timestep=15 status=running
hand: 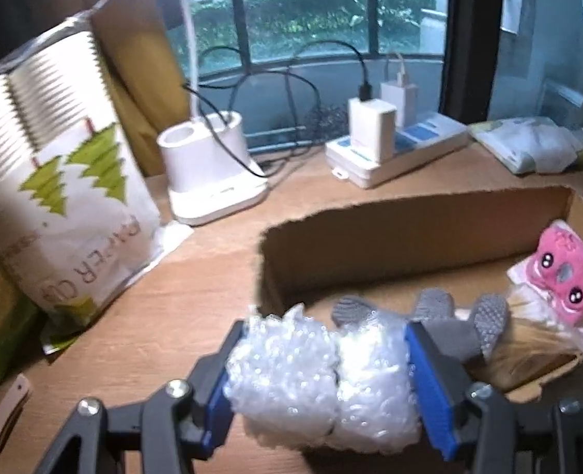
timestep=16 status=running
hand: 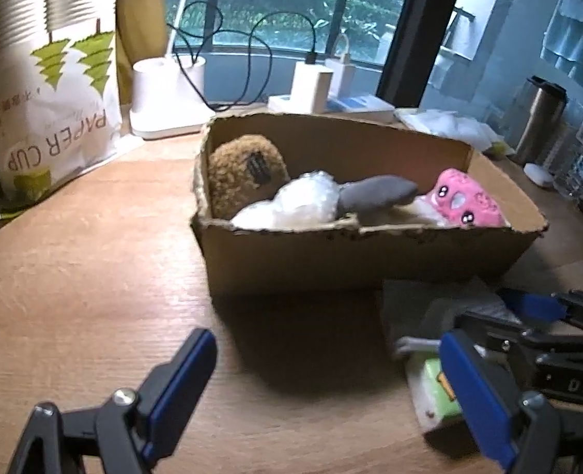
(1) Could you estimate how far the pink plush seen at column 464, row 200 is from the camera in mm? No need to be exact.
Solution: 242 millimeters
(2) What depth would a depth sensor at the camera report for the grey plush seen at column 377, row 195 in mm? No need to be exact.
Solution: 195 millimeters
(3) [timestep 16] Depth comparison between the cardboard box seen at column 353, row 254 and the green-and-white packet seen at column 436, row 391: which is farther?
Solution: the cardboard box
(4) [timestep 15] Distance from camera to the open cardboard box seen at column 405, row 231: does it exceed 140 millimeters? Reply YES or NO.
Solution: YES
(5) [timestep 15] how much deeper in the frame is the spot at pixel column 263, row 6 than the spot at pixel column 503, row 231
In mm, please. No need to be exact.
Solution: 204 millimeters
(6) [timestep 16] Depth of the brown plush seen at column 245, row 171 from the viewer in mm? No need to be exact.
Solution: 214 millimeters
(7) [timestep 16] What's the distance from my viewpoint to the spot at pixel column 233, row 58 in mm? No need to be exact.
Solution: 1554 millimeters
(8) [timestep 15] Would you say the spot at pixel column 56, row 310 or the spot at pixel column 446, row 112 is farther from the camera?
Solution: the spot at pixel column 446, row 112
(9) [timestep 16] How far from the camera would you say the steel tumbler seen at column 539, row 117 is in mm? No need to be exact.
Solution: 390 millimeters
